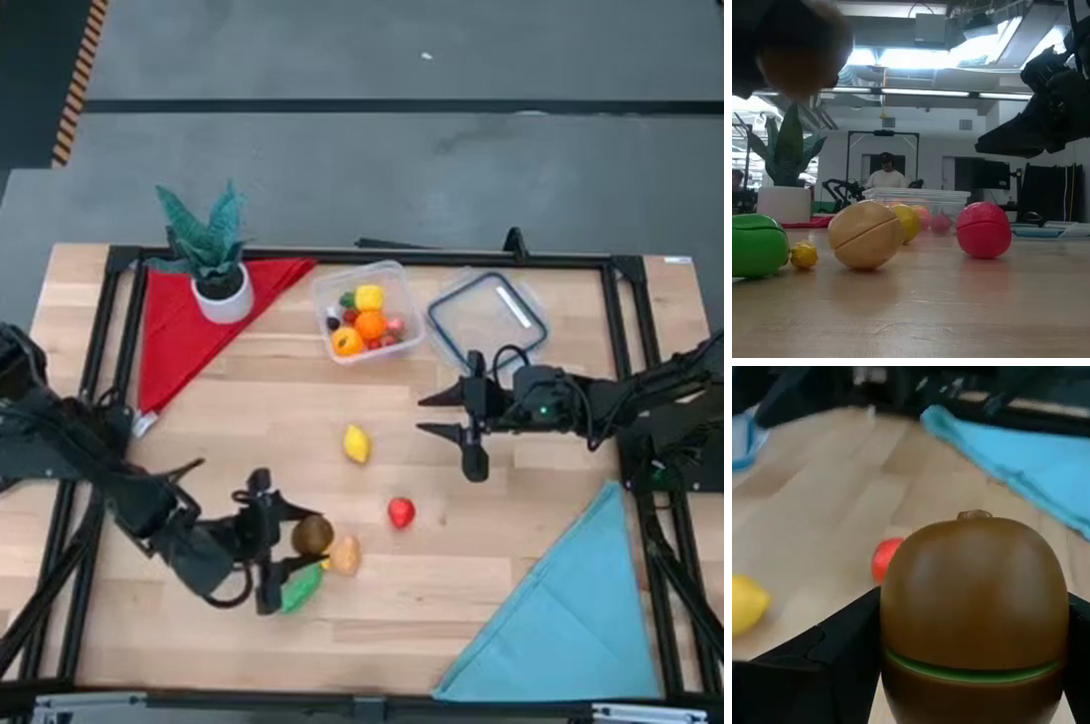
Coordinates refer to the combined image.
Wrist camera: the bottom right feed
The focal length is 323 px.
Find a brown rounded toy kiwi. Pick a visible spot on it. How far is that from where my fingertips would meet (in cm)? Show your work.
Where the fingertips would meet: at (968, 604), depth ≈ 11.0 cm
Brown rounded toy kiwi: at (972, 613), depth ≈ 7.3 cm
Forward = object depth − fingertip depth = 7.3 − 11.0 = -3.7 cm
Right of the fingertips ≈ -0.2 cm
Down from the fingertips ≈ -0.4 cm
Total distance = √(forward² + right² + down²) = √((-3.7)² + (-0.2)² + (-0.4)²) = 3.7 cm
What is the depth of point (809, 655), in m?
0.062
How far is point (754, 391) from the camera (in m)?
0.256
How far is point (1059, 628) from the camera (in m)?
0.079
